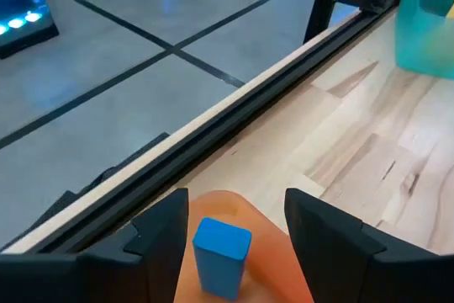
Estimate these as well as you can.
[INFO] fingertip offset to the blue block near [222, 252]: Left 0.006 m / down 0.027 m / forward 0.003 m
[INFO] fingertips to the black rail near [219, 126]: 0.154 m
